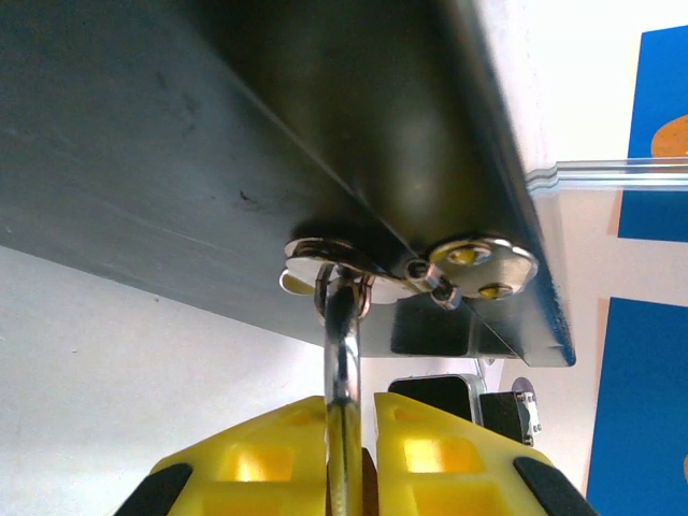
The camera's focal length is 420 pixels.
What depth does the camera see the metal latch @ column 473, row 263 at (mm)? Roughly is fine.
Answer: I'd estimate 72 mm.
Now find how far the metal latch @ column 473, row 263 is from point column 238, row 280. Report lengths in mm. Roughly is fine.
Answer: My estimate is 55 mm.
Please report the distance between the lens and point column 238, row 280. Report lengths in mm. Roughly is fine.
Answer: I'd say 100 mm.
